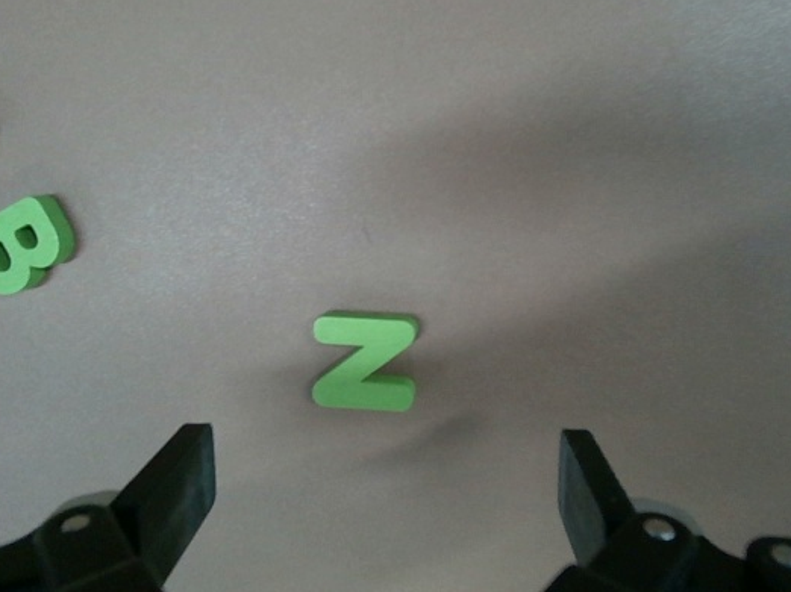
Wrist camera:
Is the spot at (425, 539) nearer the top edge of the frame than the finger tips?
no

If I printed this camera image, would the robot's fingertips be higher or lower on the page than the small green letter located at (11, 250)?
lower

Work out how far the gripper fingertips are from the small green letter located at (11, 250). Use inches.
5.3 inches

